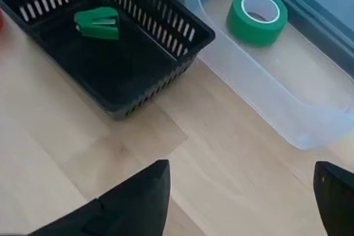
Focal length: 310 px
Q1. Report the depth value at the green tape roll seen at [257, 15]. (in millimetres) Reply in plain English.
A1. Relative to the camera, the green tape roll seen at [257, 15] sits at a depth of 345 mm.

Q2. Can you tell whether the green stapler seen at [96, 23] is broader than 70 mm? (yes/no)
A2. no

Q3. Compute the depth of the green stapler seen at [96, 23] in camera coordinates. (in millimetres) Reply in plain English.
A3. From the lens, the green stapler seen at [96, 23] is about 284 mm away.

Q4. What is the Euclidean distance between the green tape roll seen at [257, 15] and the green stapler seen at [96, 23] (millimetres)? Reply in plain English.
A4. The estimated distance from the green stapler seen at [96, 23] to the green tape roll seen at [257, 15] is 171 mm.

